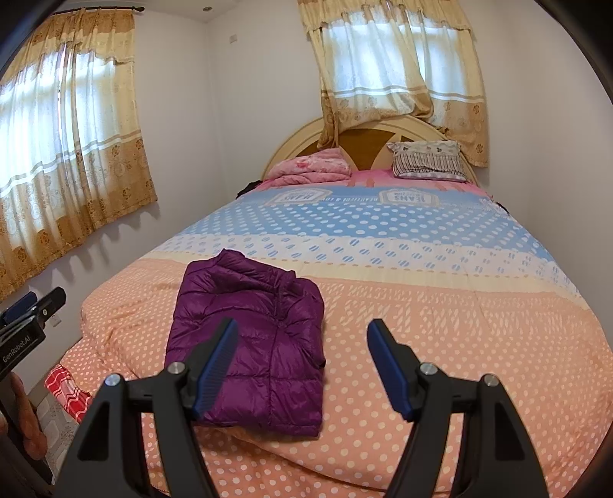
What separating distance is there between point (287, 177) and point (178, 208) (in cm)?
103.2

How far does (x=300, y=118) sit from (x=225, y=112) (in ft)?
2.726

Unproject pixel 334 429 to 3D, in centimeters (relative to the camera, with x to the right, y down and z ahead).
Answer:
(4.4, 20.8, 23.6)

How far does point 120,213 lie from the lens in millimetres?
1277

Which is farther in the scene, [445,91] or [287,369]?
[445,91]

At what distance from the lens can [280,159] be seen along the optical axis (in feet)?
6.593

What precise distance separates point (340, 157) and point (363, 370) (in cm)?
168.5

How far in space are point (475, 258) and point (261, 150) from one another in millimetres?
2049

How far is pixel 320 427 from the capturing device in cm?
24.0

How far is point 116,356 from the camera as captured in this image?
383mm

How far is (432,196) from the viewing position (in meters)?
1.018

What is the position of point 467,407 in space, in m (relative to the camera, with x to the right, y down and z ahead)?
(0.062, 0.054, 0.057)

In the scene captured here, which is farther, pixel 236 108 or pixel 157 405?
pixel 236 108

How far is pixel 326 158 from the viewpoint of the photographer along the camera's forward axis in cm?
157.9

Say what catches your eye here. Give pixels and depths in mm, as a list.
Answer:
- polka-dot bed (440, 344): 313 mm

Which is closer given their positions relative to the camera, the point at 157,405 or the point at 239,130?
the point at 157,405

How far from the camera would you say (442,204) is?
901mm

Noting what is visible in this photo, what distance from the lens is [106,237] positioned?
1234 millimetres
